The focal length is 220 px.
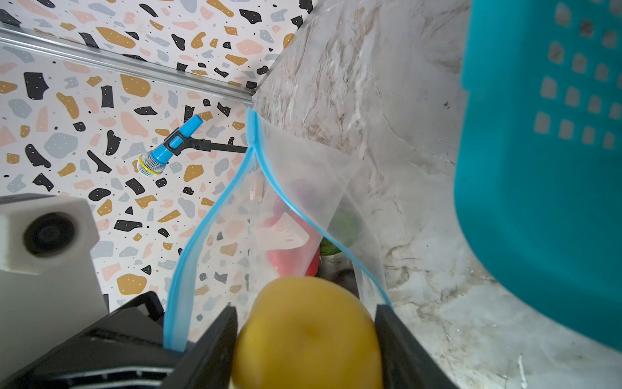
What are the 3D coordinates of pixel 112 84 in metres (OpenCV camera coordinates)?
(-0.505, -0.263, 0.568)

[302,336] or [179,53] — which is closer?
[302,336]

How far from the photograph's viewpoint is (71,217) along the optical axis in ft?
0.381

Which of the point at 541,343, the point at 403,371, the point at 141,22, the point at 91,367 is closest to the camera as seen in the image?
the point at 403,371

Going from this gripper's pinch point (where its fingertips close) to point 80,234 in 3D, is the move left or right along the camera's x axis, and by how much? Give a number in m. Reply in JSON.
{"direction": "left", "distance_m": 0.124}

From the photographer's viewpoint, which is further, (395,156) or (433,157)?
(395,156)

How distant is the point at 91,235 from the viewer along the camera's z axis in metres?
0.124

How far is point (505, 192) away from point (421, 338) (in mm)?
180

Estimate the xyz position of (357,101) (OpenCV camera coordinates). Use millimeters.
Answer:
(64, -107, 275)

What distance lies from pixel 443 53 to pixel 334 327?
8.57 inches

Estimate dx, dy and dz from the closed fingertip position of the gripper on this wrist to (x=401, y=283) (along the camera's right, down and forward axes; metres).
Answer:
(0.094, 0.034, 0.120)

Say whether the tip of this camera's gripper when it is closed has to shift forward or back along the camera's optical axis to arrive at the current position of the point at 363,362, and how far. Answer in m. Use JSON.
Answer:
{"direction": "back", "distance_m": 0.019}

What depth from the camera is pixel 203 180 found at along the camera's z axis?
2.213ft

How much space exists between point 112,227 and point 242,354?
2.285 ft

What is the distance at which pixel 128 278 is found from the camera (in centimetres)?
58.6

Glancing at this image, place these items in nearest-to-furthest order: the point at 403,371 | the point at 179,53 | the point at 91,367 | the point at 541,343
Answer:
1. the point at 403,371
2. the point at 91,367
3. the point at 541,343
4. the point at 179,53

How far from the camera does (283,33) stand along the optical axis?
0.479 metres

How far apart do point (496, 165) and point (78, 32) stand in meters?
0.772

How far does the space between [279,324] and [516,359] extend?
0.549ft

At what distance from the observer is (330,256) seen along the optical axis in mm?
308

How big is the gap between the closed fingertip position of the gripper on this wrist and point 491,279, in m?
0.143

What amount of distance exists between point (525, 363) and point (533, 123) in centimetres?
15.3

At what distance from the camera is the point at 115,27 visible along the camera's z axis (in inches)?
18.43

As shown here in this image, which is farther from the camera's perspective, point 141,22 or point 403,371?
point 141,22

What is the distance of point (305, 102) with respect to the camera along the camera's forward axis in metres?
0.390

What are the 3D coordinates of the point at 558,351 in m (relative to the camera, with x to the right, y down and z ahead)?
(0.145, 0.086, 0.125)

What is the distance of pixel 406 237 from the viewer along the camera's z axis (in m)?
0.210
